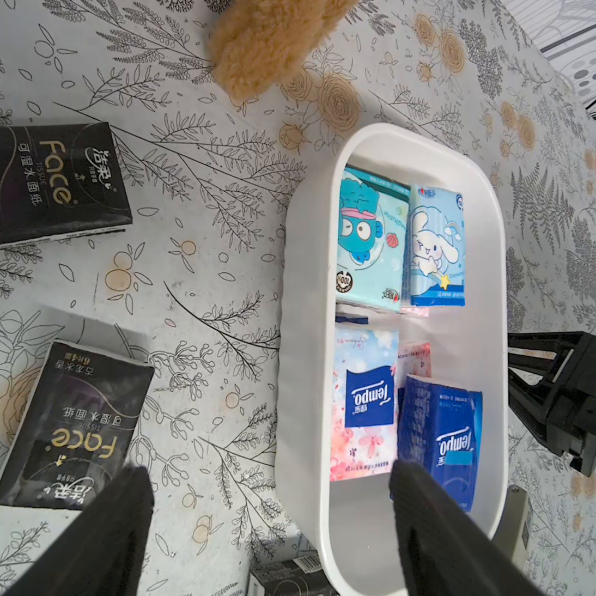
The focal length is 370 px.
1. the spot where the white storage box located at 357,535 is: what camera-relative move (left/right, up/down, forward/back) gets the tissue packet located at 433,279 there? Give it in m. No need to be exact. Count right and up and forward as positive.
-0.05, -0.14, -0.01
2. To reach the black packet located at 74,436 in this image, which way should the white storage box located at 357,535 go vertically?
up
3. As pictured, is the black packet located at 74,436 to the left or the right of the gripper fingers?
left
